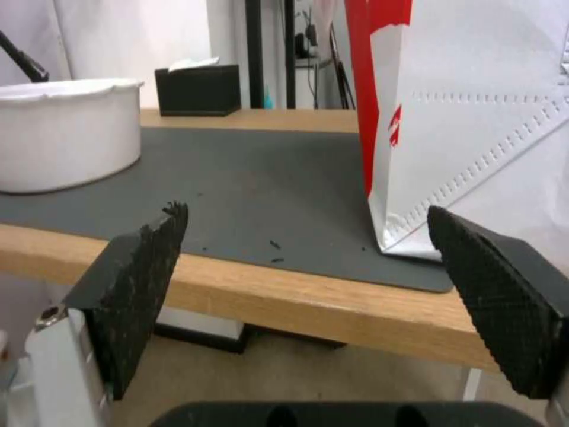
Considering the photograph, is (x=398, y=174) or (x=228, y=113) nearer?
(x=398, y=174)

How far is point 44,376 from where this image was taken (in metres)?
0.068

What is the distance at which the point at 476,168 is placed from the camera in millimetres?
207

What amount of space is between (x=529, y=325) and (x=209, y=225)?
0.902 ft

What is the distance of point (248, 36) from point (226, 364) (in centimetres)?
96.5

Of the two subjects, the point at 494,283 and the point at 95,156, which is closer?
the point at 494,283

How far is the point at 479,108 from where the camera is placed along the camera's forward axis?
7.76 inches

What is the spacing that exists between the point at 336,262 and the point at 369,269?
2.7 cm

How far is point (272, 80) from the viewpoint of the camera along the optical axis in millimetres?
1350

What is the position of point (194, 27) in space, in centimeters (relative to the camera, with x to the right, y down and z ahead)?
(-27.5, -42.4, 85.6)

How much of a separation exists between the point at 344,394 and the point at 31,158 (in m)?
1.077

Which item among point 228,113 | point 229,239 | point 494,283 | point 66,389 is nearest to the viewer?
point 66,389

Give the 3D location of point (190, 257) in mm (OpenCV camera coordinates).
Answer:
(-88, 28, 265)

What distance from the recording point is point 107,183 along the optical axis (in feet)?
1.376

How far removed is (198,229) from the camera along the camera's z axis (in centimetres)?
30.2

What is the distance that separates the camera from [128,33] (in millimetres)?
911

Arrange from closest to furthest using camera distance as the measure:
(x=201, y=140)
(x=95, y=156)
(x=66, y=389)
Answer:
(x=66, y=389)
(x=95, y=156)
(x=201, y=140)

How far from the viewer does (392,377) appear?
115.5cm

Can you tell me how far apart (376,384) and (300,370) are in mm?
303

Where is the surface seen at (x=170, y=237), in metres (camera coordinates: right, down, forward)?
(-0.049, 0.007, 0.123)

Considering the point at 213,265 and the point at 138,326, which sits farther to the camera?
the point at 213,265

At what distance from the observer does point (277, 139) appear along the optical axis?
0.562m

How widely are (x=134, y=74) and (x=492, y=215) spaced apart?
104.2 centimetres
